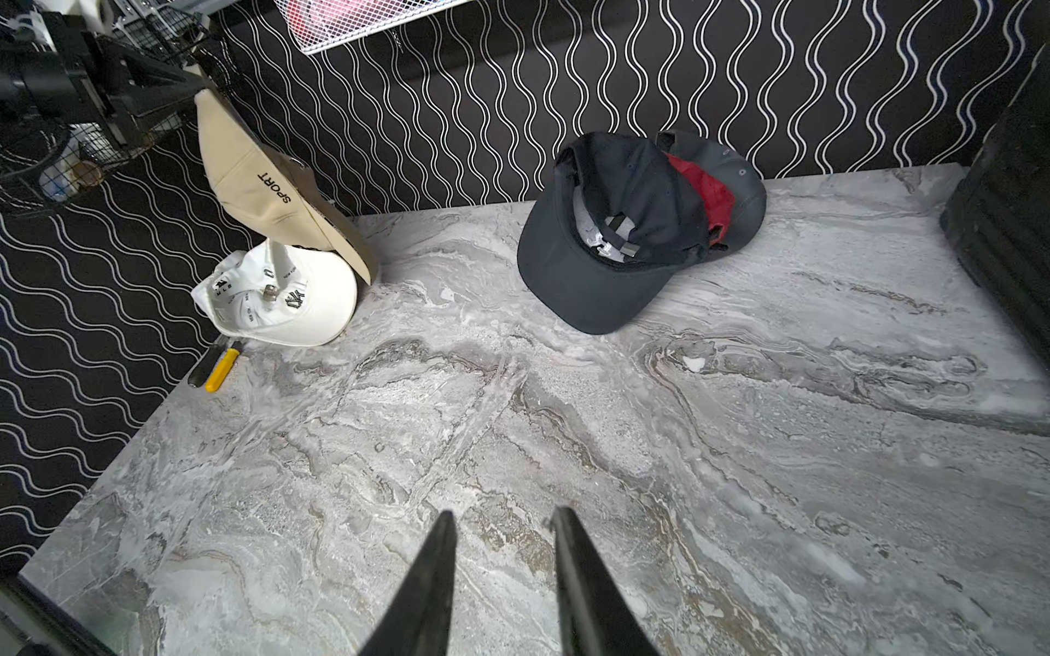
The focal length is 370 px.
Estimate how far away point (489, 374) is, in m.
0.468
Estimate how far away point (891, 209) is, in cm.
44.4
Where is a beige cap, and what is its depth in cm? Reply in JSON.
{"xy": [264, 187], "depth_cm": 45.1}
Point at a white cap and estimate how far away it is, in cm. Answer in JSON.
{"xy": [279, 294], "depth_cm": 65.5}
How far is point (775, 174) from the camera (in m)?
0.545
